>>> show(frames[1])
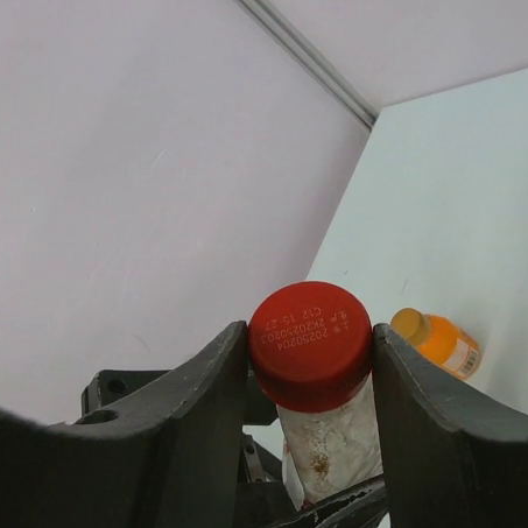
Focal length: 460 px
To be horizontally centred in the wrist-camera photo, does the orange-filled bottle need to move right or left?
left

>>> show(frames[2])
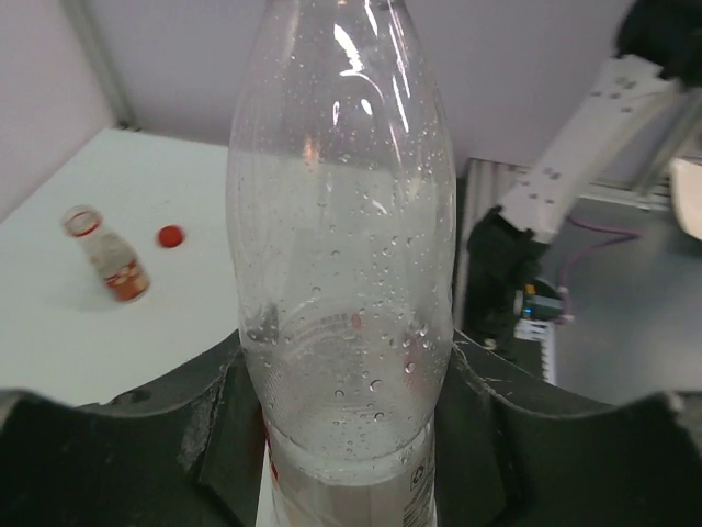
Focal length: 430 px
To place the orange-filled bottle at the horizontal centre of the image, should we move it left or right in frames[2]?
right

